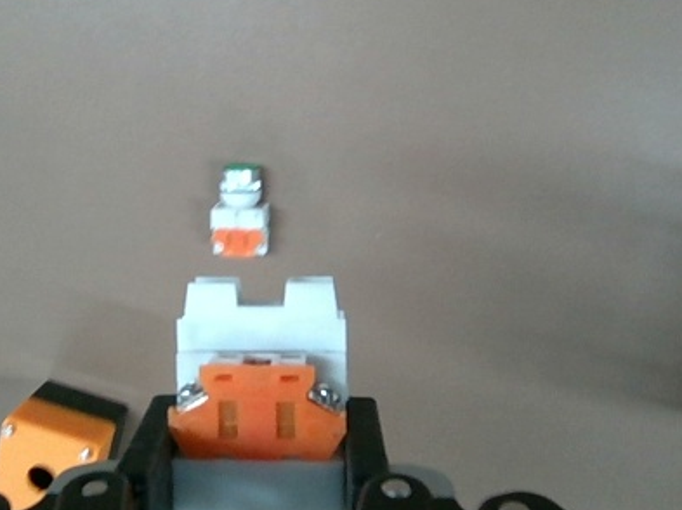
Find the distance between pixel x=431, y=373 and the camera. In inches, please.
20.3 inches
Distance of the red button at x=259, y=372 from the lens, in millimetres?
141 millimetres
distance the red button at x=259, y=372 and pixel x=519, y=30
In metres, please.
0.381 metres
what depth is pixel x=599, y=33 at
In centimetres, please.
44.9 centimetres
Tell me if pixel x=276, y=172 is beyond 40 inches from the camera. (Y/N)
N
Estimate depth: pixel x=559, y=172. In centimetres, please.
47.4 centimetres
